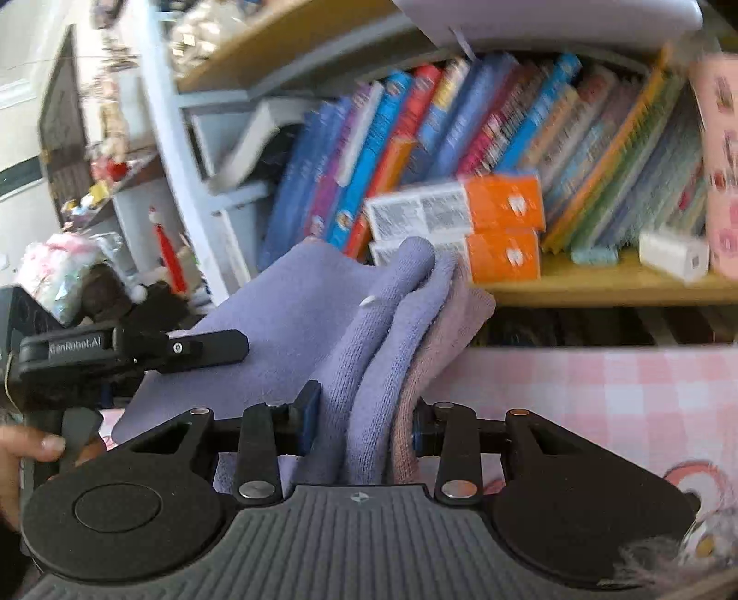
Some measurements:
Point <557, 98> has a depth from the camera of 21 centimetres.
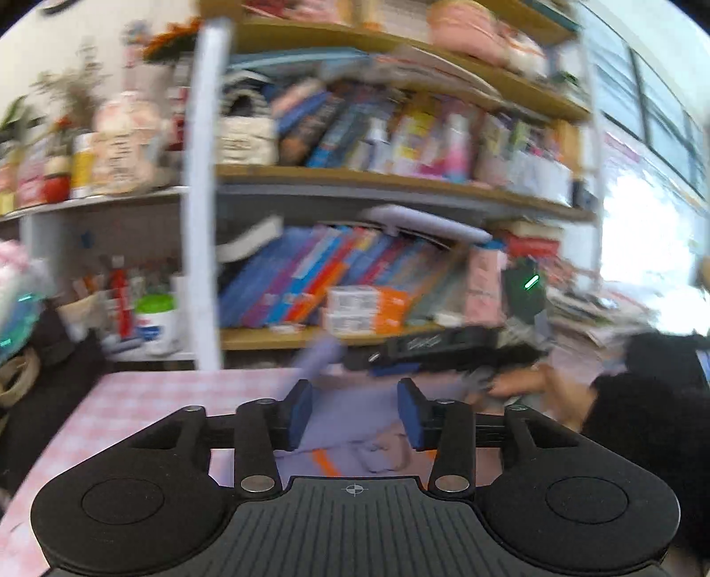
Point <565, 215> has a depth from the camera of 72 centimetres.
